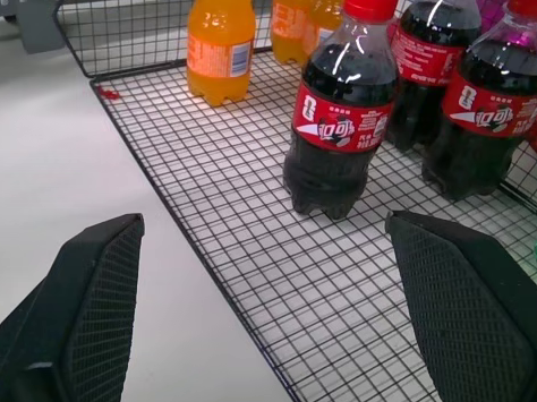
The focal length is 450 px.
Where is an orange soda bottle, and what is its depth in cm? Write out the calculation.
Location: (221, 22)
Endpoints: (189, 16), (255, 20)
Span in pixels = √((255 - 189)² + (20 - 16)²) = 66 px
Actual span ≈ 5.8 cm
Distance from the camera = focal length × actual span / span in pixels = 450 × 5.8 / 66 = 39.5 cm
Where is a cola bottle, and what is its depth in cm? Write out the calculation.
Location: (347, 91)
Endpoints: (299, 86), (391, 109)
Span in pixels = √((391 - 299)² + (109 - 86)²) = 95 px
Actual span ≈ 5.9 cm
Distance from the camera = focal length × actual span / span in pixels = 450 × 5.9 / 95 = 27.9 cm
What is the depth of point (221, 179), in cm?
35.9
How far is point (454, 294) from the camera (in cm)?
7.4
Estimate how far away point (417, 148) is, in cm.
40.8
